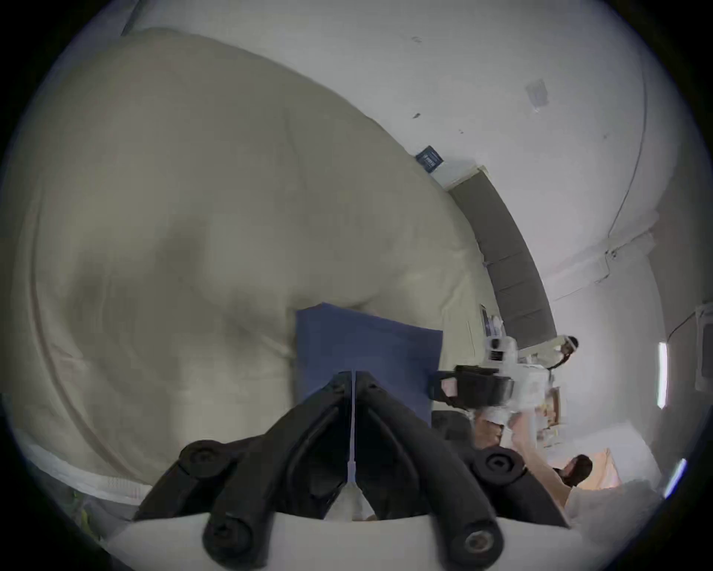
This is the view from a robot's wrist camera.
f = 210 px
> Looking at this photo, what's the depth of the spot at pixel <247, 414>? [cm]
Around 12.1 cm.
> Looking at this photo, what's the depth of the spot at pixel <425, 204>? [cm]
Around 61.8 cm.
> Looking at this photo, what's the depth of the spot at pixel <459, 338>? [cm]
Around 49.7 cm.
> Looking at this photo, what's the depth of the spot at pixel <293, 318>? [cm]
Around 17.8 cm.
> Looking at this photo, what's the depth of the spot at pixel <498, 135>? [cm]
Around 89.2 cm.
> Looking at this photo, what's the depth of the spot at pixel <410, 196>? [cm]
Around 53.4 cm.
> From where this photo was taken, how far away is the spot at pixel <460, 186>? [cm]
122.7 cm from the camera.
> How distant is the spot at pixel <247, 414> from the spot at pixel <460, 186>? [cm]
~156.1 cm
